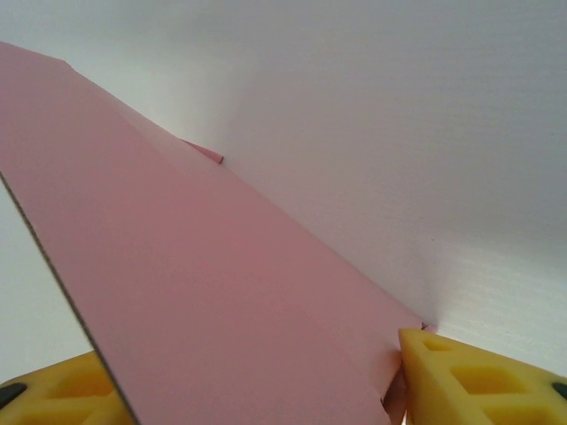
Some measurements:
How much distance separates the camera from the paper box at x=204, y=292? I need it in mm. -> Roughly 68 mm from the viewpoint.
Tell me the depth offset from the spot at x=130, y=250 to the spot at x=361, y=247. I need it in mm. -> Approximately 102 mm.
Range to the spot at x=398, y=411? I need it in mm. -> 83 mm.
At what distance from the camera does the spot at x=415, y=29 appear? I need it in mm. -> The spot at x=415, y=29 sits about 164 mm away.
Depth reading at the spot at x=27, y=291? I need it in mm. -> 316 mm or so.
Distance of the spot at x=281, y=215 from the lens? I need it in mm. -> Depth: 183 mm.
Need depth of the spot at x=174, y=233 from the camera. I need it in mm. -> About 80 mm from the camera.
